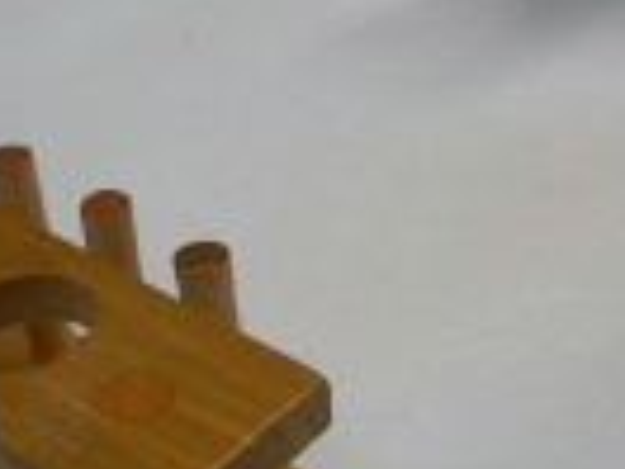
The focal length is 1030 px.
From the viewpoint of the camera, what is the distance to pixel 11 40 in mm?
454

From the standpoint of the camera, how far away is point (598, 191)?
32.4 cm

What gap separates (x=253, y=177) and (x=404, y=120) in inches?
2.48

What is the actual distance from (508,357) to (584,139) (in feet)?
0.384

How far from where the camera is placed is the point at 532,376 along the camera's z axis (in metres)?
0.259

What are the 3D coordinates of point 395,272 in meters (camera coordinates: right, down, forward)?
(0.025, 0.011, 0.299)

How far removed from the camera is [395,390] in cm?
25.9

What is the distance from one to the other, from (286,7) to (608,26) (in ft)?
0.470

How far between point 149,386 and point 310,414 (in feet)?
0.072

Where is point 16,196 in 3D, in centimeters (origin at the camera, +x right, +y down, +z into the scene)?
(-6.2, -0.8, 22.2)

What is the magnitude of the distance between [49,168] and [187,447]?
247mm

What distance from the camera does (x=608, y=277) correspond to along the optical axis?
0.290 m

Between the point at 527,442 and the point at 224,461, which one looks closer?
the point at 224,461

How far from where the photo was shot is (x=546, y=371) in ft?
0.853

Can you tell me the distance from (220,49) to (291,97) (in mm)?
58

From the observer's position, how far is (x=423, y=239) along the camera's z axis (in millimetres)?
311

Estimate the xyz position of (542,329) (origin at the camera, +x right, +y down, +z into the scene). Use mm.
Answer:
(62, 25, 273)

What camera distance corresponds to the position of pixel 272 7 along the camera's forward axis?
46.5 cm

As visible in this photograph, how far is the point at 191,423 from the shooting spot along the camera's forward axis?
0.136 metres
